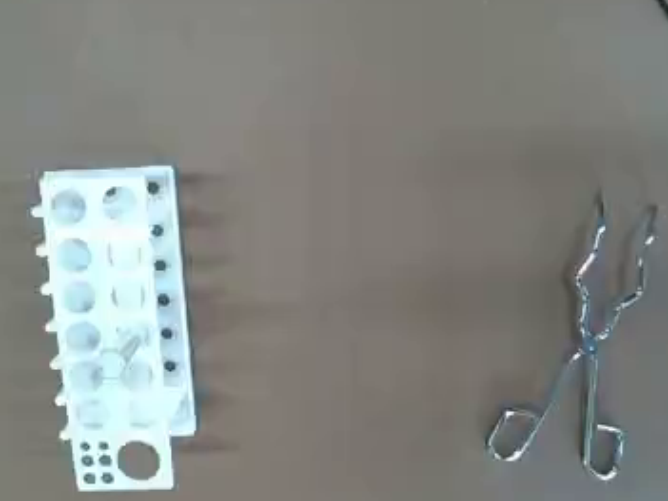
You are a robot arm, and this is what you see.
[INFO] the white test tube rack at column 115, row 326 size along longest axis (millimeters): 225
